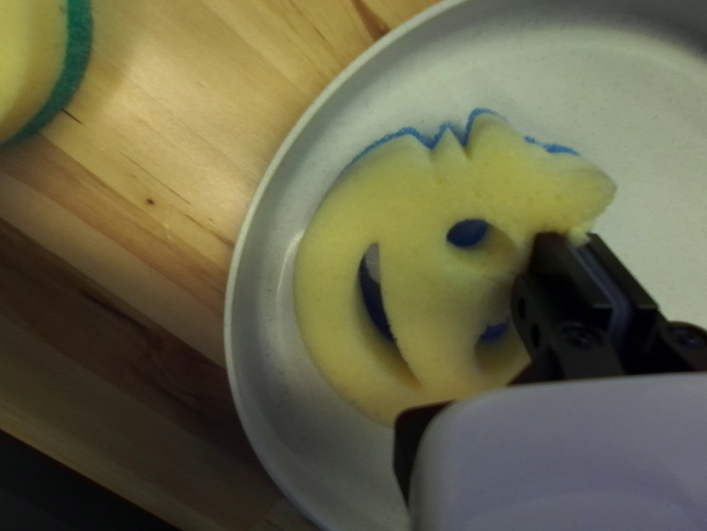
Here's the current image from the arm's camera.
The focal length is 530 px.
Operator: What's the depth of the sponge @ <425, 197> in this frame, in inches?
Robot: 6.0 in
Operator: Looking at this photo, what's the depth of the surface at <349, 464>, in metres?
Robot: 0.231 m
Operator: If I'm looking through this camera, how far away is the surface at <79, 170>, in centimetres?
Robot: 18.6 cm
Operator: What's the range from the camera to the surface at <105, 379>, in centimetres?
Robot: 21.5 cm
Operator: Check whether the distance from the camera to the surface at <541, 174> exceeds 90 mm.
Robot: yep
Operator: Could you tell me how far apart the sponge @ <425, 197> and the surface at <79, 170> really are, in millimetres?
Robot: 124 mm
